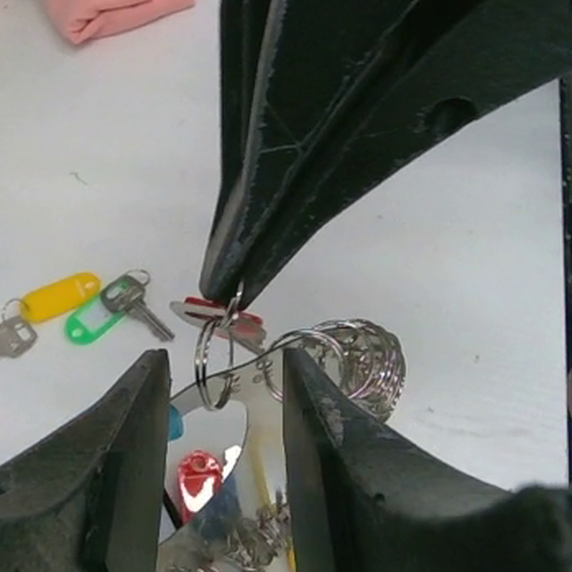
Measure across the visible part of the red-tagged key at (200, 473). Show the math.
Physical span ≈ 2.6 cm
Edge pixels: (198, 450), (203, 506)
Apparent span = sqrt((203 - 198)^2 + (506 - 450)^2) = 56 px
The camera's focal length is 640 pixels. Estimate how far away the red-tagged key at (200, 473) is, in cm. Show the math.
Depth = focal length * physical span / apparent span = 640 * 2.6 / 56 = 29.7 cm
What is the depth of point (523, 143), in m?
0.41
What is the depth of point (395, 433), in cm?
9.5
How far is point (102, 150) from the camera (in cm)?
44.4
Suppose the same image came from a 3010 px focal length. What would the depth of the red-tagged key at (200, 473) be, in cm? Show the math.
Depth = focal length * physical span / apparent span = 3010 * 2.6 / 56 = 139.8 cm
